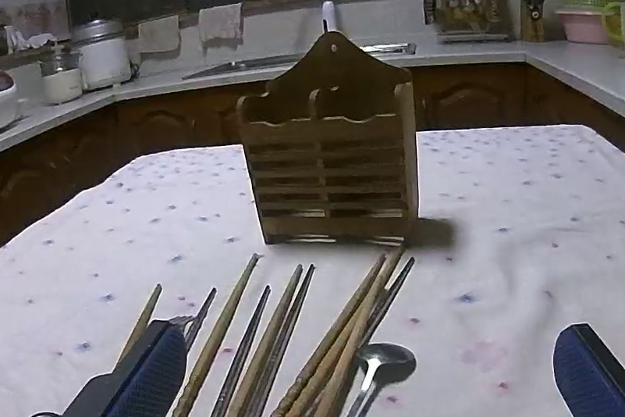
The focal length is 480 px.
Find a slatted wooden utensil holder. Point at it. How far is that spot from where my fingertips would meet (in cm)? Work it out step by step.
Where the fingertips would meet: pixel (370, 324), depth ≈ 12.9 cm
Slatted wooden utensil holder: pixel (328, 139), depth ≈ 39.6 cm
Forward = object depth - fingertip depth = 39.6 - 12.9 = 26.7 cm
Right of the fingertips ≈ -3.3 cm
Down from the fingertips ≈ -7.9 cm
Distance = √(forward² + right² + down²) = √(26.7² + (-3.3)² + (-7.9)²) = 28.0 cm
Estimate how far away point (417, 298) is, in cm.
33.8
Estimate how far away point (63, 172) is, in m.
1.287
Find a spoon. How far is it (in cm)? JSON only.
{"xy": [385, 361], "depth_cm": 27.3}
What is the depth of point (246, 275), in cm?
38.7
